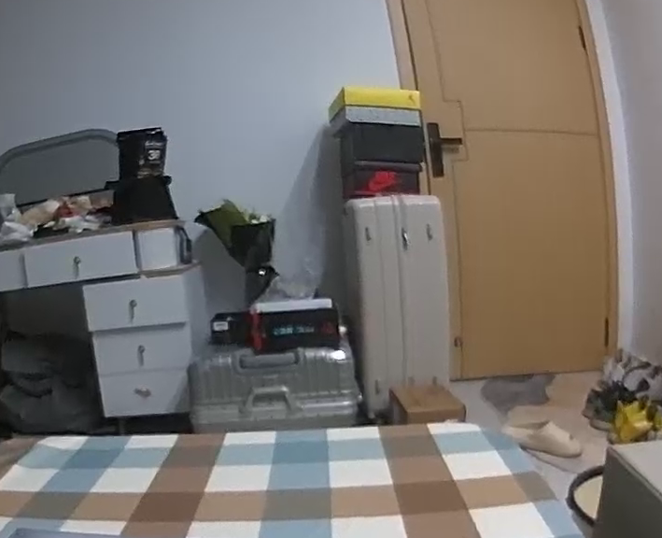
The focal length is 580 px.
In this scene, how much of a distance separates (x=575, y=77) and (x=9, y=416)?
2.663 meters

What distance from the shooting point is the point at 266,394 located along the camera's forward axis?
5.095 ft

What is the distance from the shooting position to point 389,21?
2.191 m

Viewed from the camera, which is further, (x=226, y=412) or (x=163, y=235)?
(x=163, y=235)

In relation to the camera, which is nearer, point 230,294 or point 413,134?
point 413,134

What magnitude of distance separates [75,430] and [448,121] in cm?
184.5

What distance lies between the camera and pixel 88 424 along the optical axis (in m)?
1.834

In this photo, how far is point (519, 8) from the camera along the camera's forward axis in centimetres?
222.1

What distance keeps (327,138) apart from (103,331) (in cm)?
111.1

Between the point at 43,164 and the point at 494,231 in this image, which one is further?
the point at 494,231

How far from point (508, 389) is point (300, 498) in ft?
6.078

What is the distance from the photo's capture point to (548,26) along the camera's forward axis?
2231 mm

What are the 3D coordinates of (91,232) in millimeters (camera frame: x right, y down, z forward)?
(-759, -137, 1739)

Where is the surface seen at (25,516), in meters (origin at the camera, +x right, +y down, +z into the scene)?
(-0.297, 0.240, 0.470)

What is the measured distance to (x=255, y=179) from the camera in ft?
7.237

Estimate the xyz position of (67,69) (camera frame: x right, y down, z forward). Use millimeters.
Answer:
(-1026, -874, 2117)

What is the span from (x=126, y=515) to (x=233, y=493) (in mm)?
110

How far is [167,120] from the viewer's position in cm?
216.2

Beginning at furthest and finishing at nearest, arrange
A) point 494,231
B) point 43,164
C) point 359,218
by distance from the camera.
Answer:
point 494,231 → point 43,164 → point 359,218

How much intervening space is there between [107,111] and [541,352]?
202.8cm

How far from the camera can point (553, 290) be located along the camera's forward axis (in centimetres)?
232.5

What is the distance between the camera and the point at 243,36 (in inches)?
84.93

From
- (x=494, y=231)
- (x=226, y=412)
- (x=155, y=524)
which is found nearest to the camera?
(x=155, y=524)
